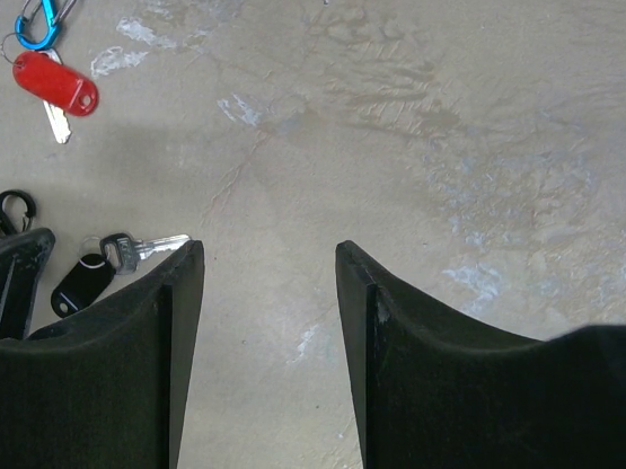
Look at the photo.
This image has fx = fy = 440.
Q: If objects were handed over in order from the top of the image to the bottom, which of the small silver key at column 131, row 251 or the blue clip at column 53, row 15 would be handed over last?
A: the small silver key
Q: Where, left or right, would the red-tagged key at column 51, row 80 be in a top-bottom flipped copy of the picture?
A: left
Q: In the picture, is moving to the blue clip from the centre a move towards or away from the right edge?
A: away from
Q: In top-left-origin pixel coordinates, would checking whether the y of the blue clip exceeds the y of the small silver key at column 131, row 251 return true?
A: no
